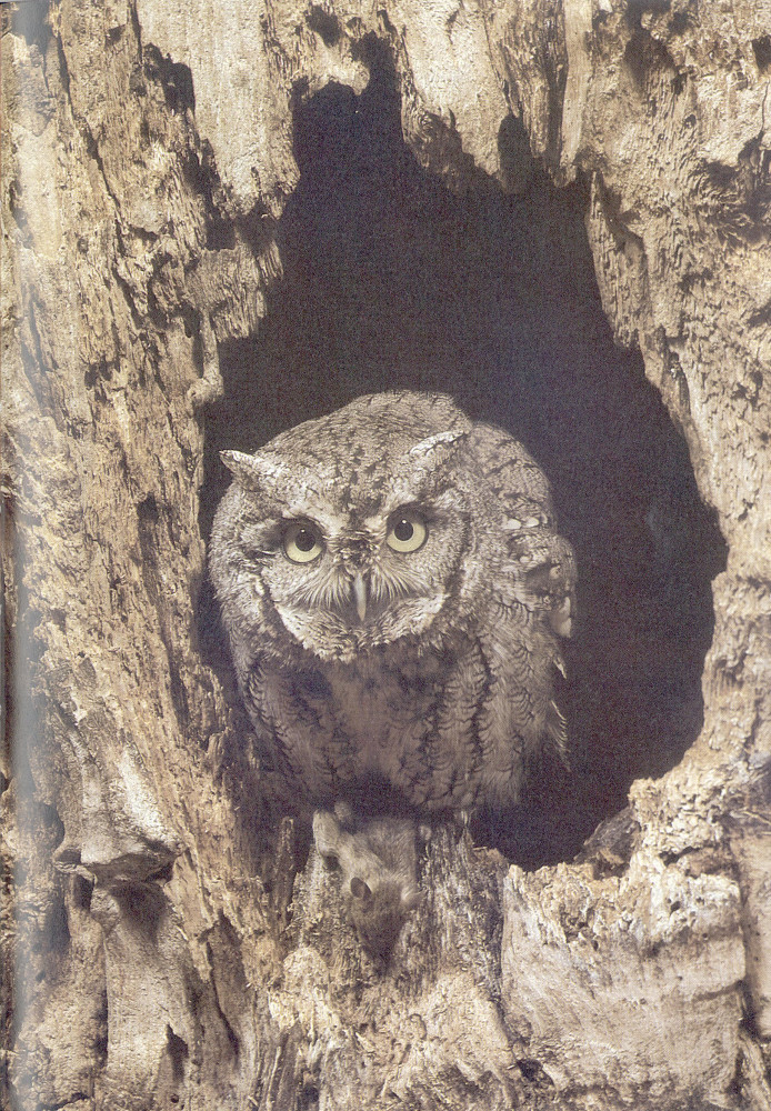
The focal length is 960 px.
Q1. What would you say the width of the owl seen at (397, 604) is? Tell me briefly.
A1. Somewhere near 10.5 centimetres.

